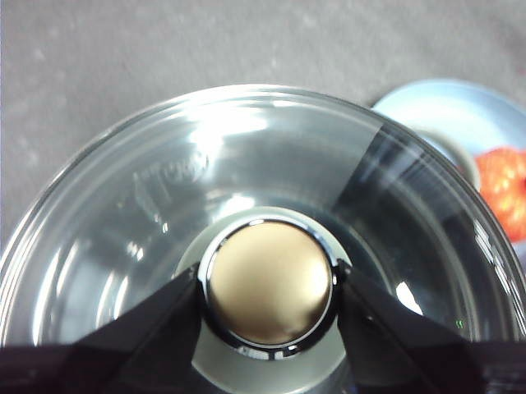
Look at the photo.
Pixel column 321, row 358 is 7.2 in above the work surface.
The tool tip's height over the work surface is 7.3 in.
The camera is 12.5 in above the work surface.
